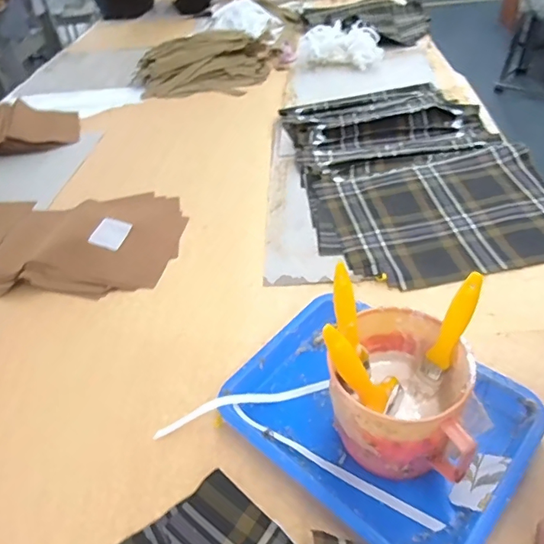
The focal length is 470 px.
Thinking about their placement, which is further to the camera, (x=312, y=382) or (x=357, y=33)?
(x=357, y=33)

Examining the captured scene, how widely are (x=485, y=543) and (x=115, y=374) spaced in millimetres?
427

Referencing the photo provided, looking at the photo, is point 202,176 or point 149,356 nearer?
point 149,356

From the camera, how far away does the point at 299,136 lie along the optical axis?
93.9cm

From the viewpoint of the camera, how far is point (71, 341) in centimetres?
62.4

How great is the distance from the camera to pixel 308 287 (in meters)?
0.665

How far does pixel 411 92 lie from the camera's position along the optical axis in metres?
1.076

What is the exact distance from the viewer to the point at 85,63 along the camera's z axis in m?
1.483

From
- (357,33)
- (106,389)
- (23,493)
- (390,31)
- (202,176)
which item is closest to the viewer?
(23,493)

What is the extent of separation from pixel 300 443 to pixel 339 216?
0.394 m

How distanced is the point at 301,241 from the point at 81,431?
408 mm

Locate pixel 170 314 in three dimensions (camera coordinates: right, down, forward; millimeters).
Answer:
(-142, 59, 662)

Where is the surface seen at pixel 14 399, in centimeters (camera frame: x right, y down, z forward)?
(-30.8, 15.3, 56.5)

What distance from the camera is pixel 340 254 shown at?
2.328 ft

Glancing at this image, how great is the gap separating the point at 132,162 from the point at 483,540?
2.898 ft

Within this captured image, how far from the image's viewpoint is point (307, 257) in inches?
28.27

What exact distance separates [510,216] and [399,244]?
0.581ft

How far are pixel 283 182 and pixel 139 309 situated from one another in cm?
36.7

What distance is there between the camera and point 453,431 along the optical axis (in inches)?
14.95

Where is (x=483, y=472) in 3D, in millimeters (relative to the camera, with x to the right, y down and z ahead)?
(195, 185, 443)

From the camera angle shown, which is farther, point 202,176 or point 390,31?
point 390,31

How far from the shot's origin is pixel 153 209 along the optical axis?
855 millimetres

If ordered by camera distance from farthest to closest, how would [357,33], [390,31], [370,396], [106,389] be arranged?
[390,31] > [357,33] > [106,389] > [370,396]
